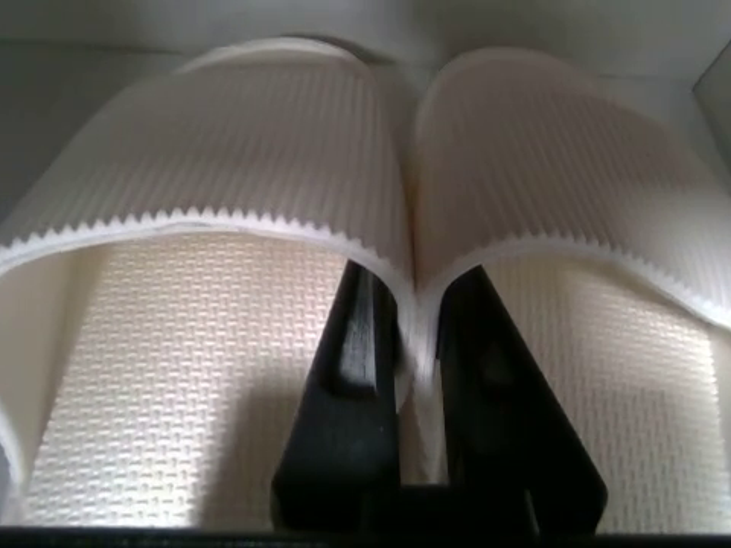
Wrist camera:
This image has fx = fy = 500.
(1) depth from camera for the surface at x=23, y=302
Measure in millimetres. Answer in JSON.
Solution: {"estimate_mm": 117}
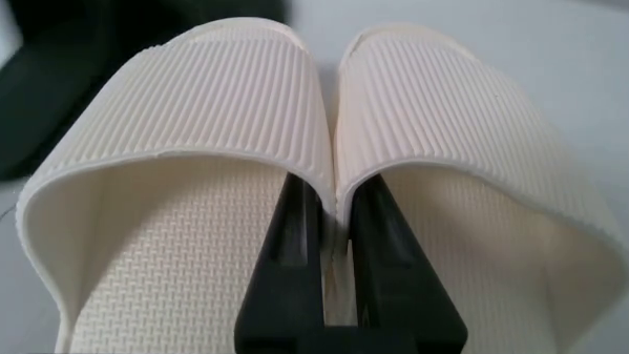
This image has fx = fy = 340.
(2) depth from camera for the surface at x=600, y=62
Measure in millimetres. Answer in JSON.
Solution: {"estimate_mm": 290}
